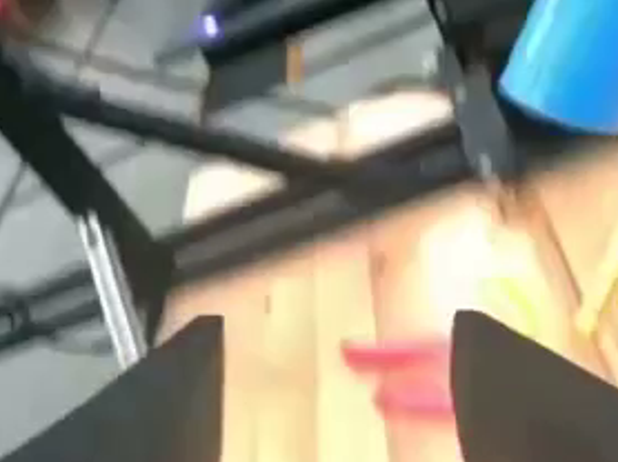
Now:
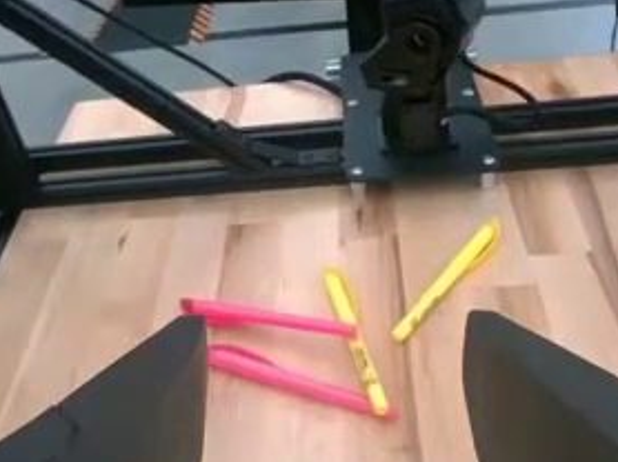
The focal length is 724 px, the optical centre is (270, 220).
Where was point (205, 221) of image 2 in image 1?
[343, 258]
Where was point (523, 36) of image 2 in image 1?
out of view
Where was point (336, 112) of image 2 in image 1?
[445, 105]
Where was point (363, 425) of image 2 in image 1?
hidden
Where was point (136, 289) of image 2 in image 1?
[293, 346]
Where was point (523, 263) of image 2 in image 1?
out of view
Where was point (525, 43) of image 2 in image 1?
out of view
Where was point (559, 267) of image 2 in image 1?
out of view
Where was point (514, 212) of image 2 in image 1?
out of view
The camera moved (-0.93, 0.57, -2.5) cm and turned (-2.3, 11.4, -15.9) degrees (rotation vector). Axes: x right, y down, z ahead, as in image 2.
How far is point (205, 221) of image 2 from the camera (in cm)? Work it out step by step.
Same point in image 1: (343, 258)
Lens distortion: small
With the camera's turn undone = (343, 258) rotated by (2.3, -11.4, 15.9) degrees = (191, 228)
Shift in x = 191 - 205 = -14 px
Pixels from centre = 191 - 270 = -79 px
Depth = (focal length × move right - pixels from centre × move ahead) / shift = (724 × (-0.93) - (-79) × (-2.5)) / (-14) = (-673.32 - 197.5) / (-14) = -870.82 / (-14) = 62.2 cm
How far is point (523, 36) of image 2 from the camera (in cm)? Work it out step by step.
Same point in image 1: out of view, so can't triangulate
Estimated depth ≈ 249.7 cm
